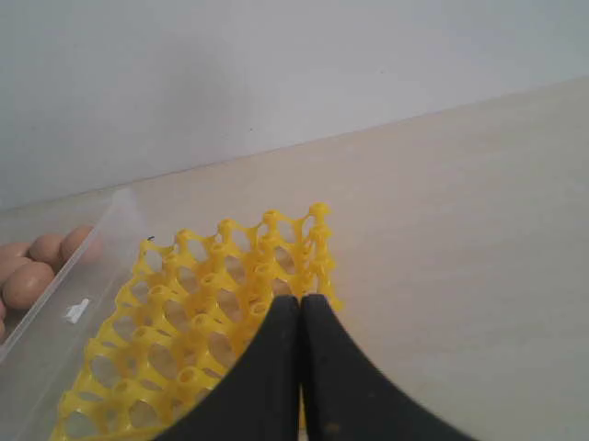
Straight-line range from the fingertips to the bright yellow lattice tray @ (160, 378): 274 mm.
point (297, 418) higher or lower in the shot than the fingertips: Lower.
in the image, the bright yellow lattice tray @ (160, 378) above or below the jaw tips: Below.
